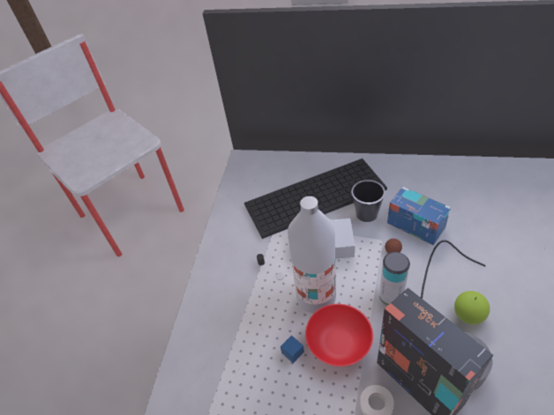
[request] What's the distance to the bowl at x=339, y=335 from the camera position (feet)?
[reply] 3.2
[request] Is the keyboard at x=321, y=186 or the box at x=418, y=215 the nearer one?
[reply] box
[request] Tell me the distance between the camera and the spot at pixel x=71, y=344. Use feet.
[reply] 6.4
